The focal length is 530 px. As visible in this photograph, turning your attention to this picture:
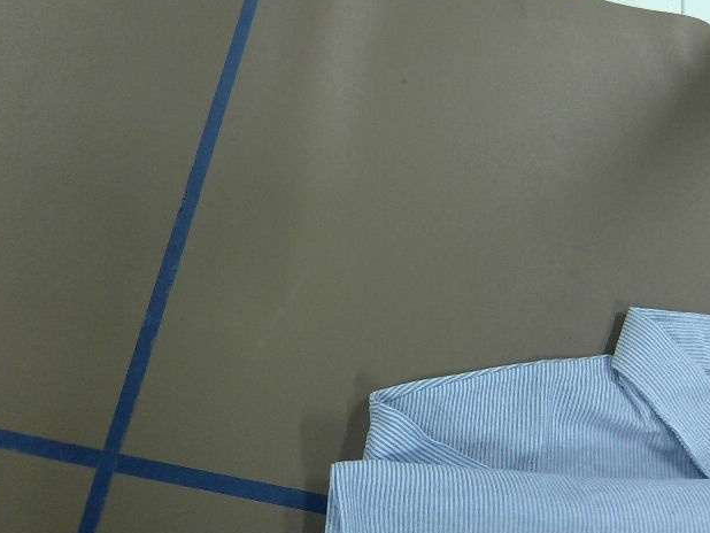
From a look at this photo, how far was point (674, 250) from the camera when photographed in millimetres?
369

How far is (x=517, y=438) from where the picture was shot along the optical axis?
322 millimetres

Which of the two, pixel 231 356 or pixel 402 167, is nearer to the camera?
pixel 231 356

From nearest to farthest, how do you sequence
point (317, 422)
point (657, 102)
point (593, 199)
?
point (317, 422) → point (593, 199) → point (657, 102)

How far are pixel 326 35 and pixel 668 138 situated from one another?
0.854 ft

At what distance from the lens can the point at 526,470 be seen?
0.32 m

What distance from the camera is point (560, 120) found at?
1.268ft

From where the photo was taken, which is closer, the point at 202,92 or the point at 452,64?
the point at 202,92

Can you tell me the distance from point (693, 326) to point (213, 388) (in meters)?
0.30

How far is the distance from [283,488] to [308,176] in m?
0.19

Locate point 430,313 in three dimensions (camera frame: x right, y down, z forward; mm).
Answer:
(48, 29, 338)

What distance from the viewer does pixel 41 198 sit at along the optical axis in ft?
1.08

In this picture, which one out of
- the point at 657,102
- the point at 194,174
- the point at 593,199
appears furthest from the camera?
the point at 657,102

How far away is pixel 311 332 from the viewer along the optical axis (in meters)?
0.33

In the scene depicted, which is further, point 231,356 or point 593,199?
point 593,199

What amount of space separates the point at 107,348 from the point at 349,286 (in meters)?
0.15

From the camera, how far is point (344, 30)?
386 mm

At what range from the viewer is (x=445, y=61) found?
1.276 feet

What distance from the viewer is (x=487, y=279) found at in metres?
0.35

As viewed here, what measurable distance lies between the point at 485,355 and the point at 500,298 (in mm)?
39

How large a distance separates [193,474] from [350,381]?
10.2cm

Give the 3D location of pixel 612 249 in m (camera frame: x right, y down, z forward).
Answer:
(0.175, -0.011, 0.364)

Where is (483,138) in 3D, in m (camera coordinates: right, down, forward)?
(0.090, -0.090, 0.375)
